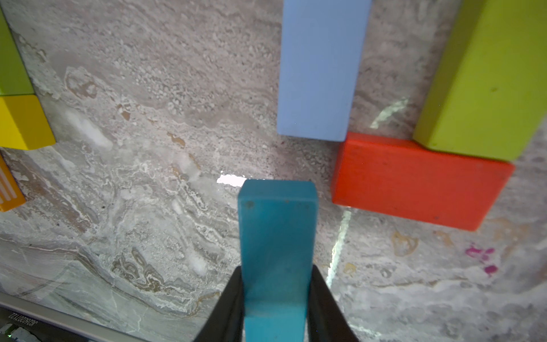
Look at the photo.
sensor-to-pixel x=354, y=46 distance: 0.065 m
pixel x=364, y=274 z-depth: 0.120 m
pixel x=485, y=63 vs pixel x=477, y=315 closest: Pixel x=485, y=63
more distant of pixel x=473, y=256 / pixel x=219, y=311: Pixel x=473, y=256
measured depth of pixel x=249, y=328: 0.092 m
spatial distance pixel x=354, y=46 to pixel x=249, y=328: 0.121 m
